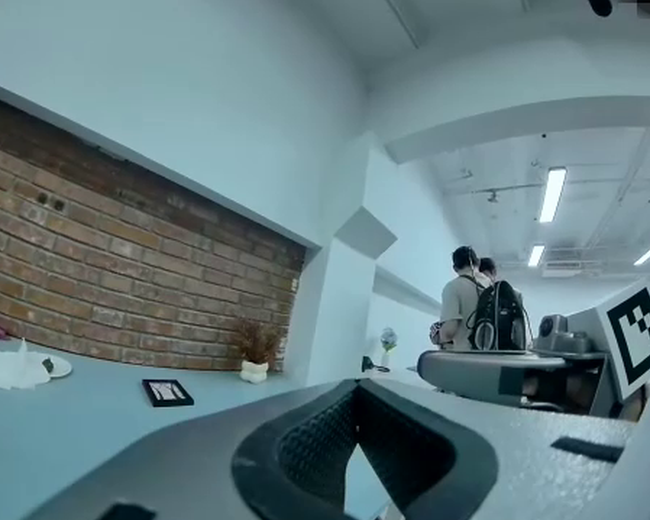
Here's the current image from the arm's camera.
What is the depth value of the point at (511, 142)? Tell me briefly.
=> Around 180 centimeters.
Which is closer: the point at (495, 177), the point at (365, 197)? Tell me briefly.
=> I'd say the point at (365, 197).
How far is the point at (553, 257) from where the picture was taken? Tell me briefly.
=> That's 336 centimeters.
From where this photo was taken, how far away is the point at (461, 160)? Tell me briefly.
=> Its depth is about 224 centimeters.
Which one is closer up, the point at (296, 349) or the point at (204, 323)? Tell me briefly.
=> The point at (204, 323) is in front.
